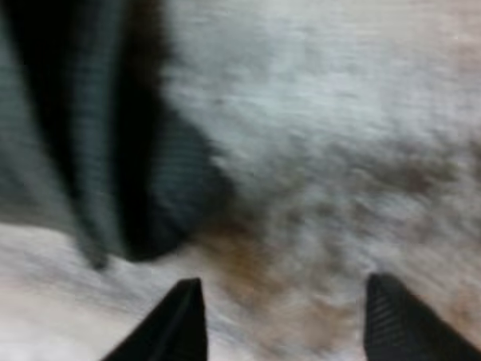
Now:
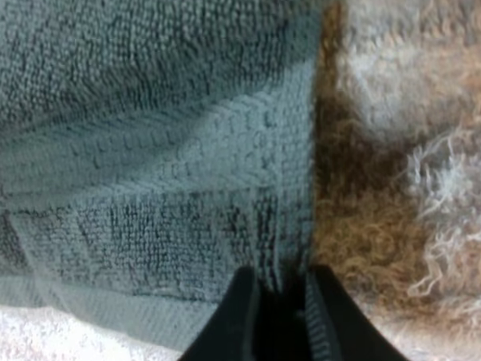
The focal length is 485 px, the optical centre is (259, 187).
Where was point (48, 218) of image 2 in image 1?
out of view
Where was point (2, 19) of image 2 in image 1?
out of view
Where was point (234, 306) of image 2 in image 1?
on the gripper
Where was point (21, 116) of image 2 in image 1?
out of view
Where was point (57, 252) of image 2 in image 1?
out of view
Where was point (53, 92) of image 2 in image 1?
out of view
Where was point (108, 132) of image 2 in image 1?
out of view
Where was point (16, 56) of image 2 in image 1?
out of view
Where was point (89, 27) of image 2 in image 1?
out of view
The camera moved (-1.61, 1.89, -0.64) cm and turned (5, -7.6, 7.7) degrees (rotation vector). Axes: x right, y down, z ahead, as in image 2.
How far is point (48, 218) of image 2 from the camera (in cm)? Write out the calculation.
Same point in image 1: out of view, so can't triangulate
Estimated depth ≈ 17.6 cm
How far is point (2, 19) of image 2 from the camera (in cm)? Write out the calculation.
Same point in image 1: out of view, so can't triangulate
Estimated depth ≈ 15.3 cm
